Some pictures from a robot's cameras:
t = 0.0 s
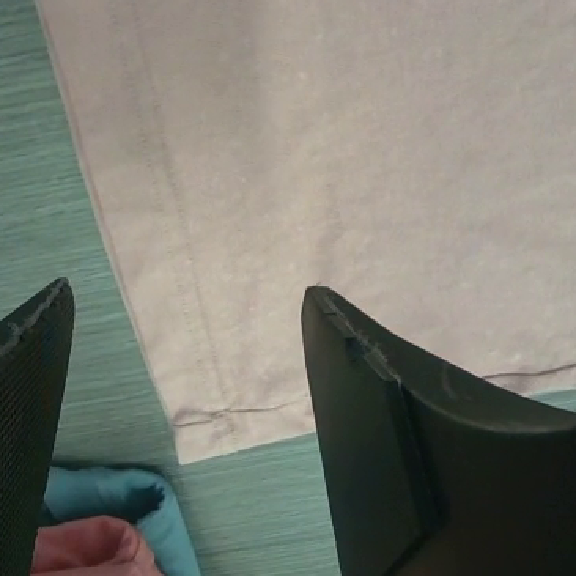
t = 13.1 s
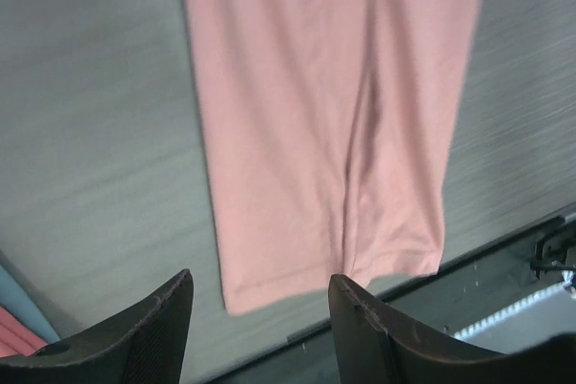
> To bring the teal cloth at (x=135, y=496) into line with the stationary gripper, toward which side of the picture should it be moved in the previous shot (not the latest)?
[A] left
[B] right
[B] right
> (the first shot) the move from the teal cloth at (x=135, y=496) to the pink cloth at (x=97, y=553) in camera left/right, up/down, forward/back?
Left: 1.3 cm, down: 1.3 cm and back: 2.1 cm.
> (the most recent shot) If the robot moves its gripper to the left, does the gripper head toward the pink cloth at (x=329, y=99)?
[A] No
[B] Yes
[A] No
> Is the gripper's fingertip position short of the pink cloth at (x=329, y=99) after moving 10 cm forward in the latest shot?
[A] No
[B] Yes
[B] Yes
